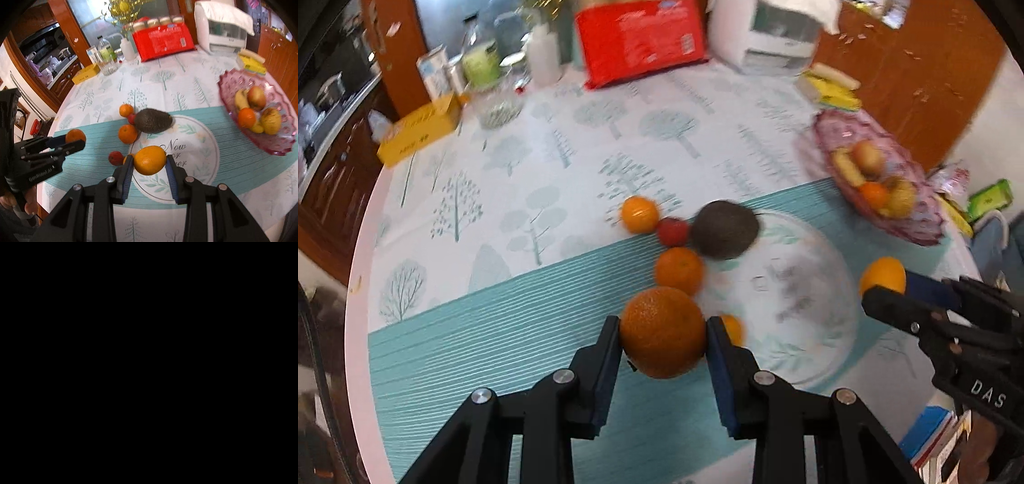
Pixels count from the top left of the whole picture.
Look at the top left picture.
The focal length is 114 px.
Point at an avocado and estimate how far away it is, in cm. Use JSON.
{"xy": [153, 121], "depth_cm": 23.6}
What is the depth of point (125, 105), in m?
0.294
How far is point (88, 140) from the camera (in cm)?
31.2
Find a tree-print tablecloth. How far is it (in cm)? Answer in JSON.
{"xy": [163, 78], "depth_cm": 37.8}
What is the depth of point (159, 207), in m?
0.184
